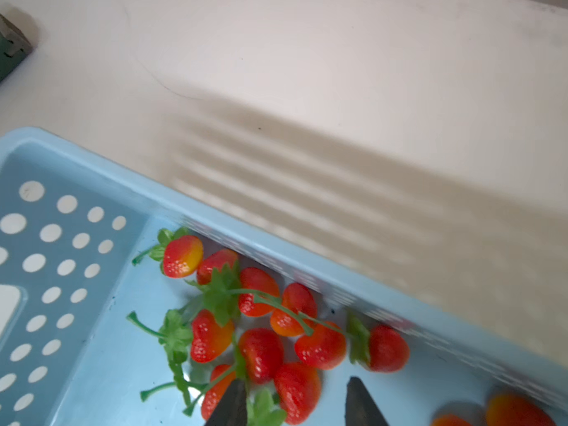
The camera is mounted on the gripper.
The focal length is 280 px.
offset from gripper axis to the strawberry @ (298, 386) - right: 0.6 cm, then down: 3.7 cm
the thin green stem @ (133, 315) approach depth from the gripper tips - 6.9 cm
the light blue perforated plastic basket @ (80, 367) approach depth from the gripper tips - 5.7 cm
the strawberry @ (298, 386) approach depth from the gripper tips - 3.3 cm
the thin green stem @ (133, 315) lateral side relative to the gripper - left
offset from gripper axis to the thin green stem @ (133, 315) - left: 9.4 cm, then down: 2.7 cm
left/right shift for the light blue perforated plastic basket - left: 12.7 cm
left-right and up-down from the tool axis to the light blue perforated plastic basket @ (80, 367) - left: 12.7 cm, then down: 5.4 cm
